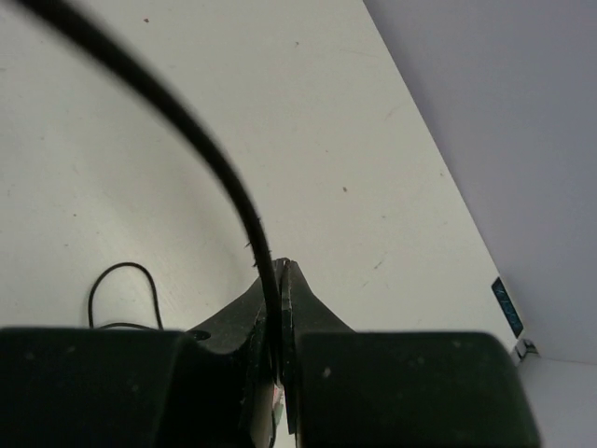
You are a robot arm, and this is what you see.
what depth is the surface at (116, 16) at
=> 37.6cm or so.
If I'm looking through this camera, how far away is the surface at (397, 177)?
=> Roughly 54.5cm.
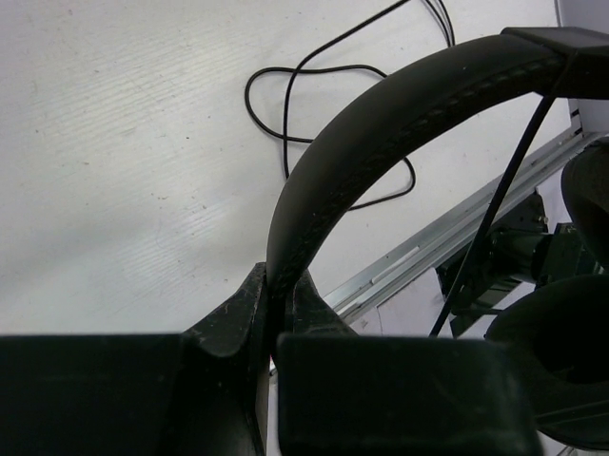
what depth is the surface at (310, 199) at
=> 9.6cm or so.
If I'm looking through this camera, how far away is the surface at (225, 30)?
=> Roughly 29.4cm.
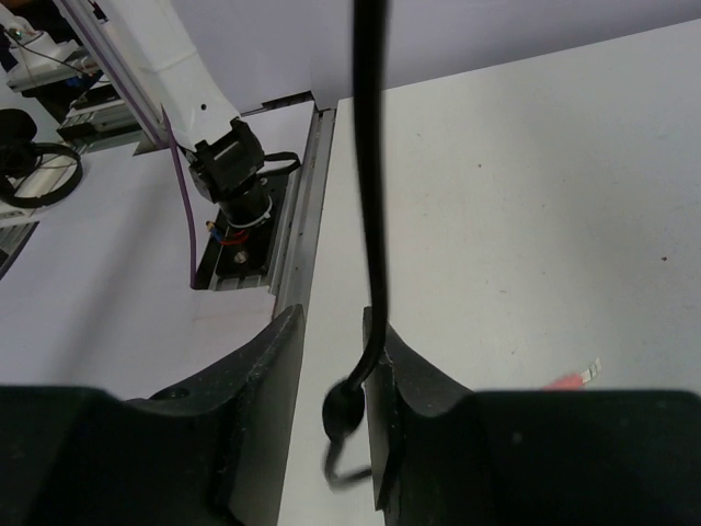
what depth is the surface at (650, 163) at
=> 47.5cm or so.
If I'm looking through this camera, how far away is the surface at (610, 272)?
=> Roughly 40.2cm.
